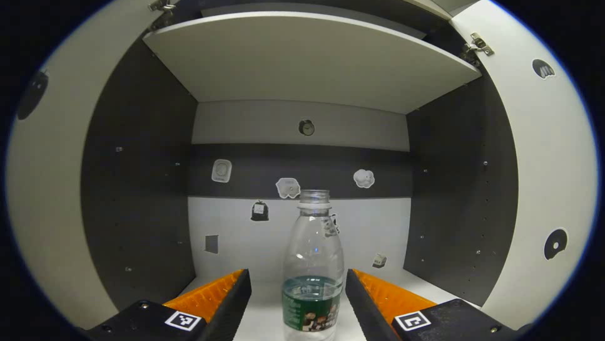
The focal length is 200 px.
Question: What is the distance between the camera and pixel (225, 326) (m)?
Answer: around 0.072 m

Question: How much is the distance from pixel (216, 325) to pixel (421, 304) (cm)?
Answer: around 11.3 cm

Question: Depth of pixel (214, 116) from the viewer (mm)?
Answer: around 375 mm

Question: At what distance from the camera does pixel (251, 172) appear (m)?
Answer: around 0.370 m

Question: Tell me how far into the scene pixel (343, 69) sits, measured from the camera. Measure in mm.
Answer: around 283 mm

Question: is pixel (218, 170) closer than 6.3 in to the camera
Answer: no

